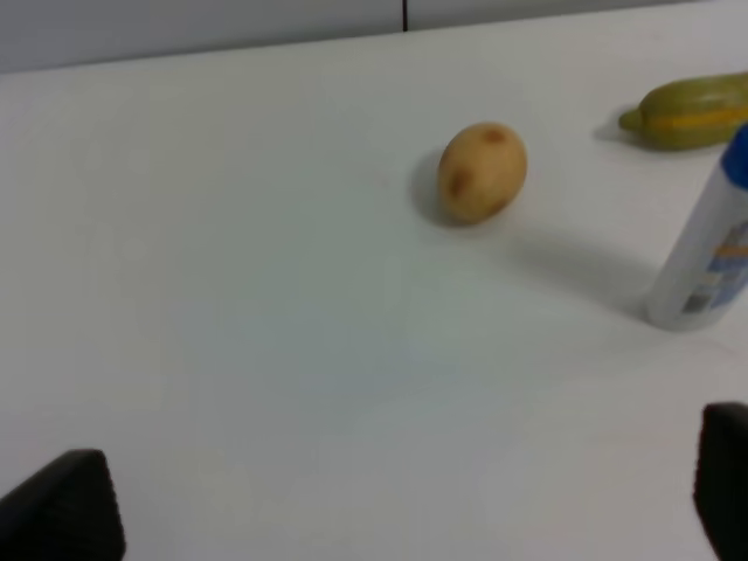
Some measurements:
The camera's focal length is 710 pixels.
If the arm drove the camera straight at either of the tan potato or the blue cap at (x=738, y=161) at the same speed, which would leave less time to stop before impact?
Answer: the blue cap
If this image were displayed normally, would the blue cap at (x=738, y=161) show up on the right or left half?
Answer: right
Suppose I flip the picture like a mirror. Where does the tan potato land relative to the blue cap at (x=738, y=161): left or right?
Answer: right
